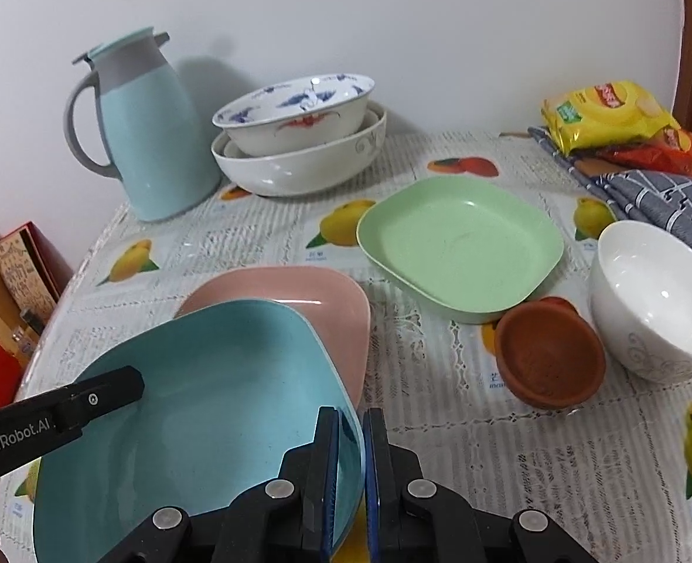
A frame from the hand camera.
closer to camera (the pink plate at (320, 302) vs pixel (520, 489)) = pixel (520, 489)
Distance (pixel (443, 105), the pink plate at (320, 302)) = 0.38 m
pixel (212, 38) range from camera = 0.38 m
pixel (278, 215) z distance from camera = 0.36 m
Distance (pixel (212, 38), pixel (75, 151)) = 0.23 m
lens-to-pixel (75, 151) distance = 0.30 m
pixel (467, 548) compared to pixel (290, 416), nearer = pixel (467, 548)
